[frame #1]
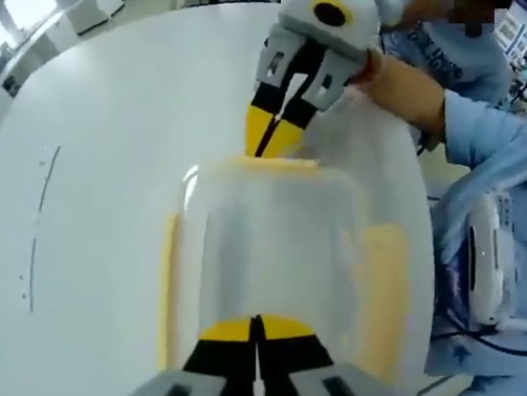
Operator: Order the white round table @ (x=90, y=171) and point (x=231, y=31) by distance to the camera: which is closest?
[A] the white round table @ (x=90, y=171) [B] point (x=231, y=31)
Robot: A
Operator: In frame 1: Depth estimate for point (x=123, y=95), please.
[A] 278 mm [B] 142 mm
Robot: A
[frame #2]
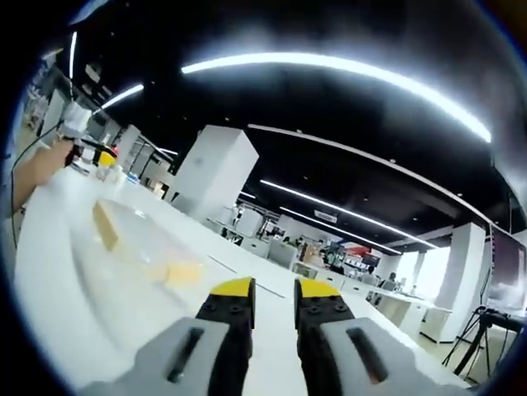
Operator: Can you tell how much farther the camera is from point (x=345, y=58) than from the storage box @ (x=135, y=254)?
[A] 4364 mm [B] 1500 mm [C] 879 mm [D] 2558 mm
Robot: C
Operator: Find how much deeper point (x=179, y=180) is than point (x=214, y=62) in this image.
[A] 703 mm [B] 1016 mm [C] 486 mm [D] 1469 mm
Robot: D
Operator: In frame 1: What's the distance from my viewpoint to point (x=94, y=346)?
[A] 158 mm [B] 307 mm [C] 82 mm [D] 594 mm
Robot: A
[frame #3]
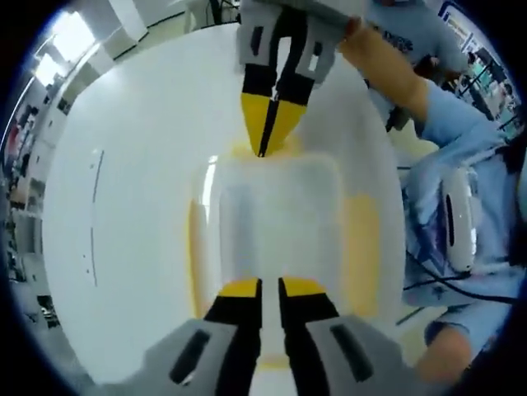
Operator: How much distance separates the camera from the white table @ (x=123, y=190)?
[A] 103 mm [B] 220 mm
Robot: B
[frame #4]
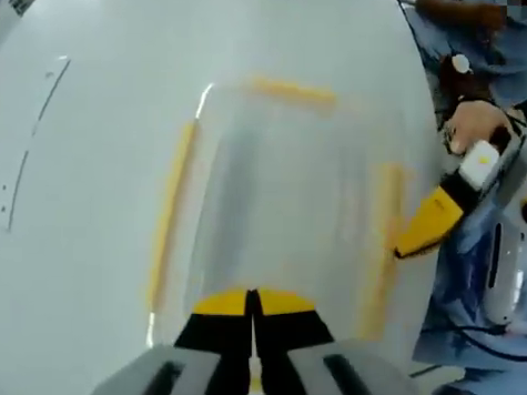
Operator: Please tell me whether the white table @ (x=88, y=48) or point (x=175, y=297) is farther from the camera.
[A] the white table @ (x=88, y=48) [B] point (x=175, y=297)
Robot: A
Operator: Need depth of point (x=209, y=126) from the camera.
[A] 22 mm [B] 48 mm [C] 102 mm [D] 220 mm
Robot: D
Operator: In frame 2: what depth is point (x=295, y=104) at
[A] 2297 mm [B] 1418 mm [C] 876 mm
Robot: A
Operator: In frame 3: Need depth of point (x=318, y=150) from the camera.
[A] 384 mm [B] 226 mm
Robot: B
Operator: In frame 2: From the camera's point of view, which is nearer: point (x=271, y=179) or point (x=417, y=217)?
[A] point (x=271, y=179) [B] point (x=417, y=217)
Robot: B
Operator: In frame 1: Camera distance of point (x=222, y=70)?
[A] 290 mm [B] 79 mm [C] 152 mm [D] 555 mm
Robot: A
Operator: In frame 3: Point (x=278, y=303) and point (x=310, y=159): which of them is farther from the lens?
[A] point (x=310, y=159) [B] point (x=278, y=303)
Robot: A
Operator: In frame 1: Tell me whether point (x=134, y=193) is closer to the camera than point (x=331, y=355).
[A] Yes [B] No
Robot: B
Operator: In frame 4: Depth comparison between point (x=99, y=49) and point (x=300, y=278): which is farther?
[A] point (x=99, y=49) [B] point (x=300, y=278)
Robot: A
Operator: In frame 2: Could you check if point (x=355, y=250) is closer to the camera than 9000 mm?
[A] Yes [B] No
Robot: A
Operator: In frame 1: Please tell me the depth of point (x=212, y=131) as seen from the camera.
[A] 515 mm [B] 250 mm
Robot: B
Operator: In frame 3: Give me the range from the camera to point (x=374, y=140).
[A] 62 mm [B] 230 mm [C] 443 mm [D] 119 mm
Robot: B
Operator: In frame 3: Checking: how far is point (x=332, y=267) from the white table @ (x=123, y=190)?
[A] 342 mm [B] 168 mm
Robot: A
